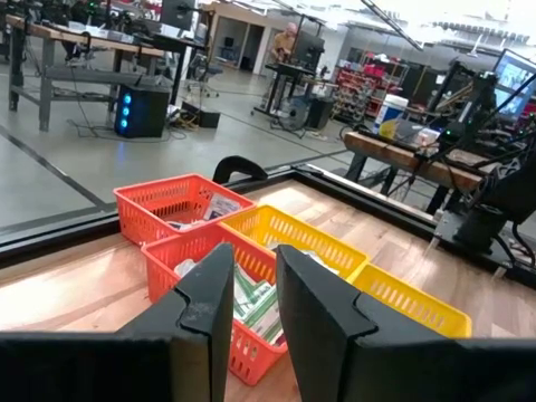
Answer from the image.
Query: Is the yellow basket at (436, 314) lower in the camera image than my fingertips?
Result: Yes.
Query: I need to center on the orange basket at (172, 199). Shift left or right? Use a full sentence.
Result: In this image, the orange basket at (172, 199) sits on the gripper's left.
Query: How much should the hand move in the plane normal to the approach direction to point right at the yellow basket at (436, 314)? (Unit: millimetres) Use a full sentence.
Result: To line the gripper up with the yellow basket at (436, 314) in its own frame, it should move 209 millimeters right and 180 millimeters down.
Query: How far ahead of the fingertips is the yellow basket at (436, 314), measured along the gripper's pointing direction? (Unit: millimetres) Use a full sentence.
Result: In the gripper's forward direction, the gap from the tips to the yellow basket at (436, 314) measures 214 millimeters.
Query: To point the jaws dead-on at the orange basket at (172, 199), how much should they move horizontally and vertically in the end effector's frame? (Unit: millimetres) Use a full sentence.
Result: The alignment correction needed for the orange basket at (172, 199) in the gripper's frame is 84 millimeters left and 113 millimeters down.
